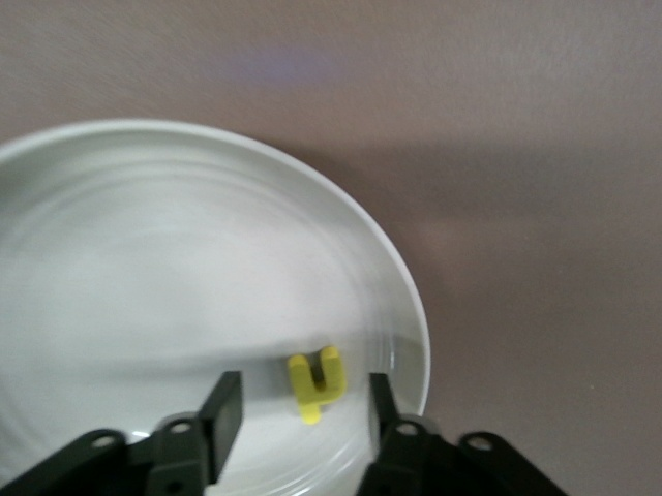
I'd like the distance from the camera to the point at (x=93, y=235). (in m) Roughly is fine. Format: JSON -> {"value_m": 0.15}
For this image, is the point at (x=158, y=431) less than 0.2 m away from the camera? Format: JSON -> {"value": true}
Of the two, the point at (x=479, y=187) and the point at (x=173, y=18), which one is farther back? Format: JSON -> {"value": "point at (x=479, y=187)"}
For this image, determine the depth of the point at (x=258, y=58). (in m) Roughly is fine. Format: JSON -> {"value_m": 0.14}
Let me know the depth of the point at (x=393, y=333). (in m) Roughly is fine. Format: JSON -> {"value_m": 0.17}
